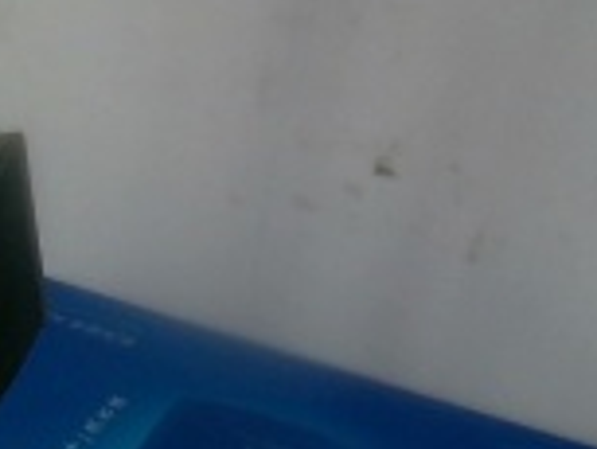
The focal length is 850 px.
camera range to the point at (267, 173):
306 millimeters.
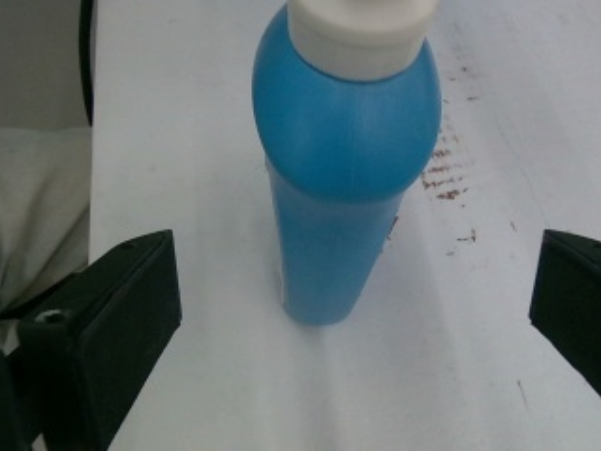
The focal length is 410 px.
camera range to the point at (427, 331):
242 millimeters.
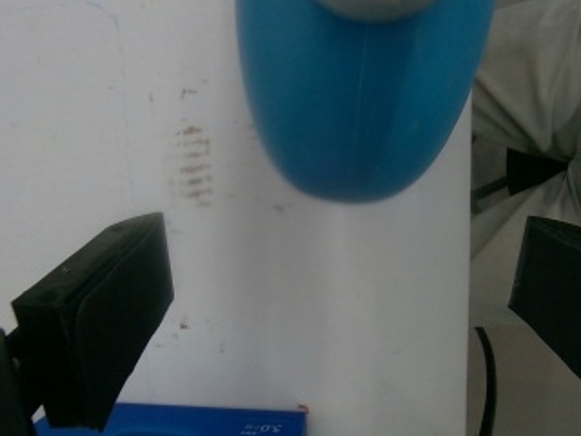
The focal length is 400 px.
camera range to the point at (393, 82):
68 millimeters.
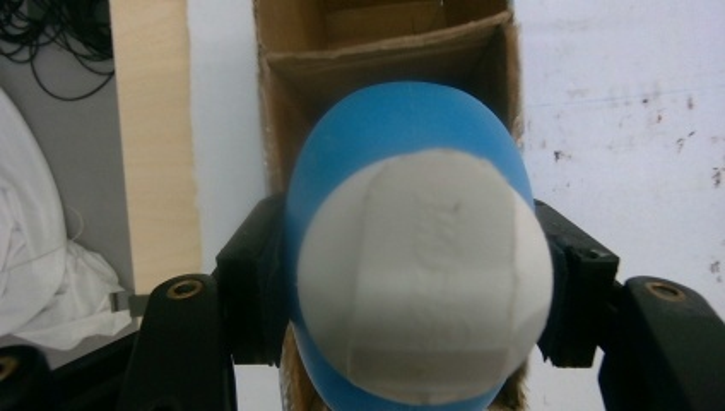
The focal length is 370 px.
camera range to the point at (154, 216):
357 millimeters.
